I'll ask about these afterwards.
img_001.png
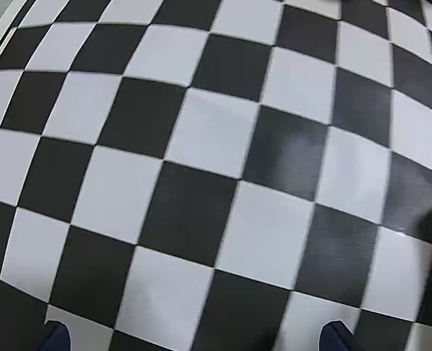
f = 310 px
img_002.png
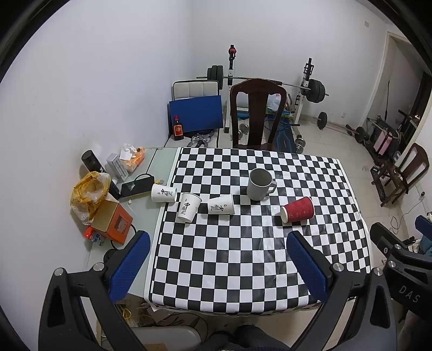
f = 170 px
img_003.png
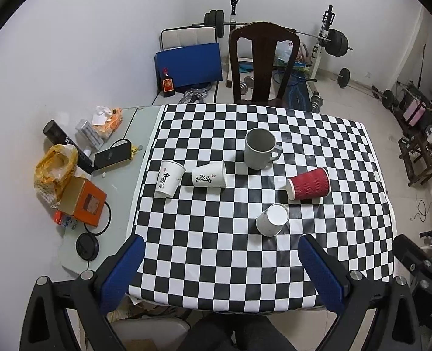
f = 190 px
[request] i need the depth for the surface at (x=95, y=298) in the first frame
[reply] About 5 inches
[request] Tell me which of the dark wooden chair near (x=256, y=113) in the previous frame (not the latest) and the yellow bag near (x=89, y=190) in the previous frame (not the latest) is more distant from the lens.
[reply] The dark wooden chair
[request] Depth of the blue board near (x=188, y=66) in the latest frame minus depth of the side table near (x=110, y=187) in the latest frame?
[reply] About 21 inches
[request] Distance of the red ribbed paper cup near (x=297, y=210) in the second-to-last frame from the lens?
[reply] About 20 inches
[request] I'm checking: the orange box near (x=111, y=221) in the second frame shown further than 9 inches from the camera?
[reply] Yes
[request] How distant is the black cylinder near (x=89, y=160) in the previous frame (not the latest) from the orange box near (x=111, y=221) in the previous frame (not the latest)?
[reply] About 9 inches
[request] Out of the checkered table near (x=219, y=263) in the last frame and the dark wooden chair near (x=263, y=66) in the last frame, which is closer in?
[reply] The checkered table
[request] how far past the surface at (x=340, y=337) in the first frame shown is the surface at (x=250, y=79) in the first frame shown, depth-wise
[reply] About 3 inches
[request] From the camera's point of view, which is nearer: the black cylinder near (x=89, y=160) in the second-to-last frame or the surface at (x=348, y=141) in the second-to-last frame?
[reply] The black cylinder near (x=89, y=160) in the second-to-last frame
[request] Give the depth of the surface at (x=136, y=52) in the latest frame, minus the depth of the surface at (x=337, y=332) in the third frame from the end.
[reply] 27 inches
